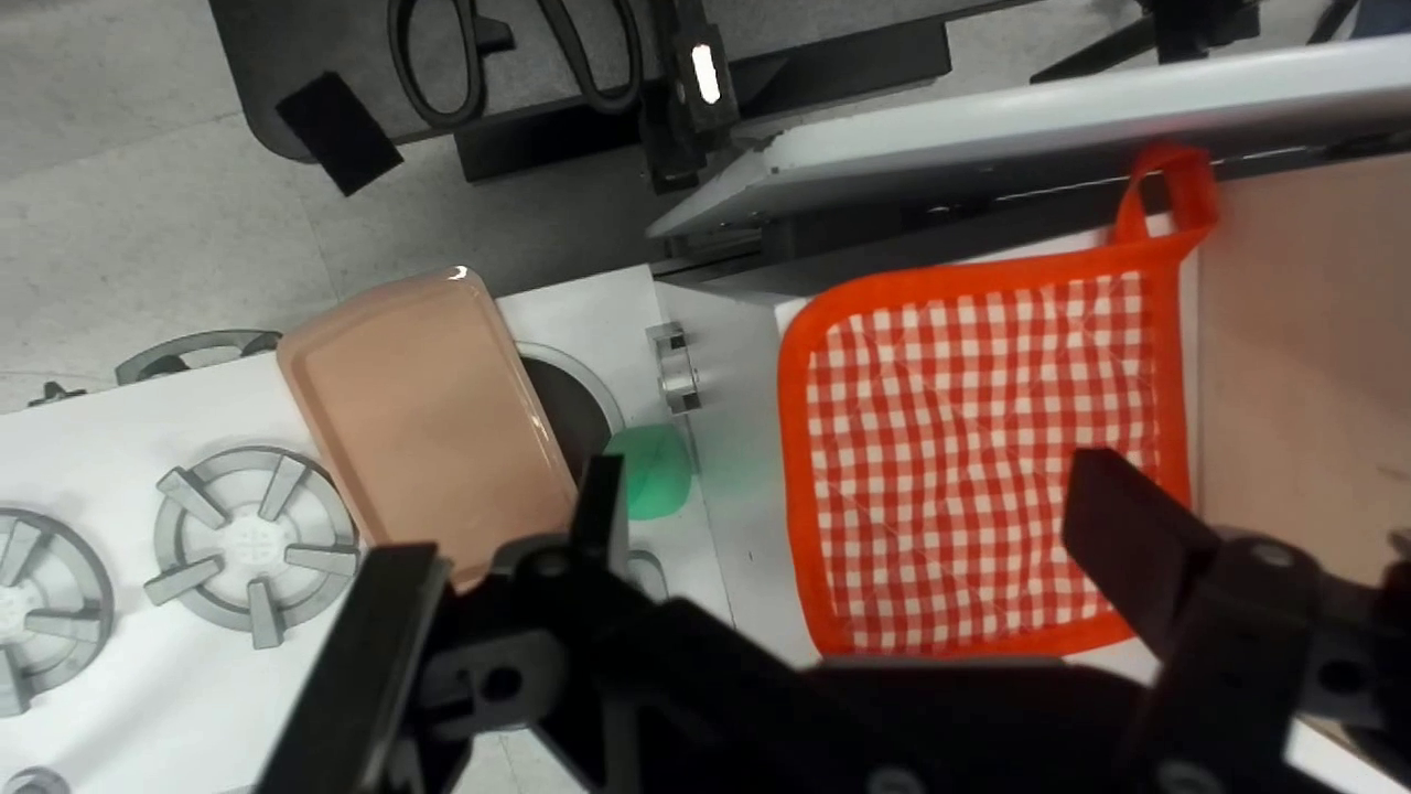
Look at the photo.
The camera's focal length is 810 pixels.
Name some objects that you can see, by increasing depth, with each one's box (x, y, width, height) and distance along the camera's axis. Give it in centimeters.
red checkered pot holder: [779, 144, 438, 512]; 20.4 cm
gray stove burner: [0, 508, 114, 209]; 55.2 cm
gray stove burner: [144, 447, 214, 201]; 55.8 cm

